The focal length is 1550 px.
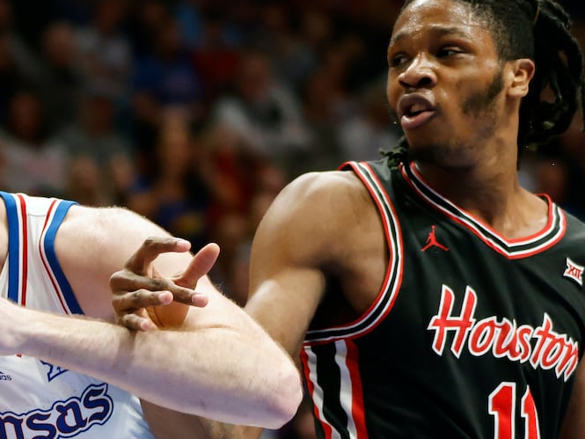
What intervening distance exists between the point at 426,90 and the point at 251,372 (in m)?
1.17

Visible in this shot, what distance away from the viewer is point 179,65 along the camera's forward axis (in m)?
13.5

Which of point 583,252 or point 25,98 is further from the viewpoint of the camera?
point 25,98

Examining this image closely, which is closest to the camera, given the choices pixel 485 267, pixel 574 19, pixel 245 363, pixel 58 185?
pixel 245 363

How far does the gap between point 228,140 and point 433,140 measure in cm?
848

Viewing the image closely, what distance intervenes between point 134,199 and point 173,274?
25.5 ft

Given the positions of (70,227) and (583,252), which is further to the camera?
(583,252)

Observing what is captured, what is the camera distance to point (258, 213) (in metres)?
11.4

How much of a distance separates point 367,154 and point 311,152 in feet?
1.55

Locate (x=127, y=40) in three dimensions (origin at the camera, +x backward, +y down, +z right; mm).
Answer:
(-13429, -1555, -1424)

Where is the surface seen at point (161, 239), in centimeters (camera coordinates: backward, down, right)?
(-301, 4, -25)

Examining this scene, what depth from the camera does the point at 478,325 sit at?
388 centimetres

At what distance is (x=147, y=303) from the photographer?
2.97 m

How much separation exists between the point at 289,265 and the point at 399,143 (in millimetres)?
714

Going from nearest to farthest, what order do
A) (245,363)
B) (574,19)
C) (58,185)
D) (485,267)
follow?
(245,363)
(485,267)
(58,185)
(574,19)

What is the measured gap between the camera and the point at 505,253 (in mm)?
4046

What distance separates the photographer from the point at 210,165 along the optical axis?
468 inches

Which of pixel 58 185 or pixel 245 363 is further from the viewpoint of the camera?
pixel 58 185

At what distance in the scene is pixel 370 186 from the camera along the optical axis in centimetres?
397

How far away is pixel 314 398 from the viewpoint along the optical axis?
3.90m

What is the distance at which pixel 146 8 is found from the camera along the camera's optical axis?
13.5 meters

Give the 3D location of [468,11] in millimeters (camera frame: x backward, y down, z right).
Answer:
(-4155, -542, 457)

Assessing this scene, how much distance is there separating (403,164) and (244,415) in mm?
1307
